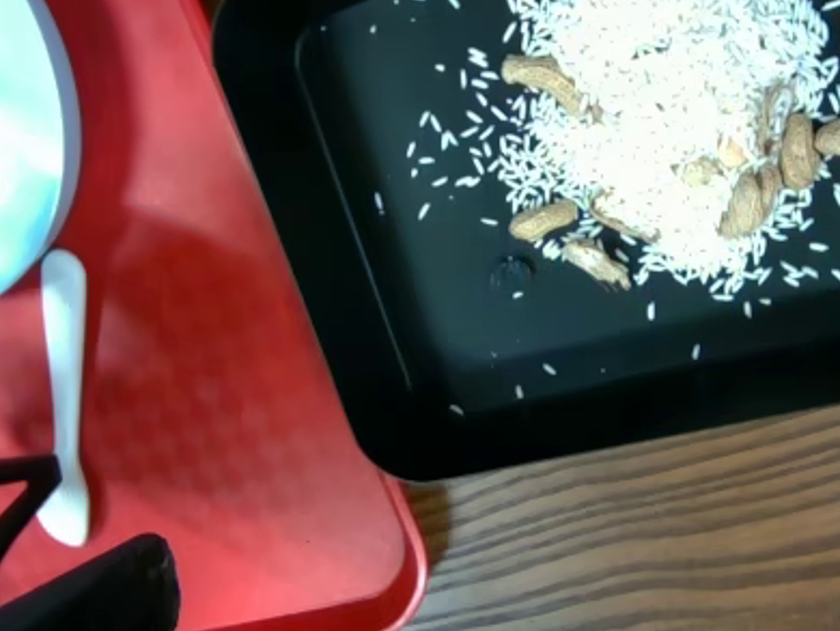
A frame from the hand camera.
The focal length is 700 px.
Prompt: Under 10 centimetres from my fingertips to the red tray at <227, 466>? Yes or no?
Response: No.

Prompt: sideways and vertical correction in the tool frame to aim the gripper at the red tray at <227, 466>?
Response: 13.3 centimetres to the left and 12.8 centimetres down.

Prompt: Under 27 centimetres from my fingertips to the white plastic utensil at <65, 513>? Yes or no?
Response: No.

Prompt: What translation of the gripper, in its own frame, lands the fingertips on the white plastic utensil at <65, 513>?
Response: 22.4 centimetres to the left, 16.4 centimetres down and 20.1 centimetres forward.

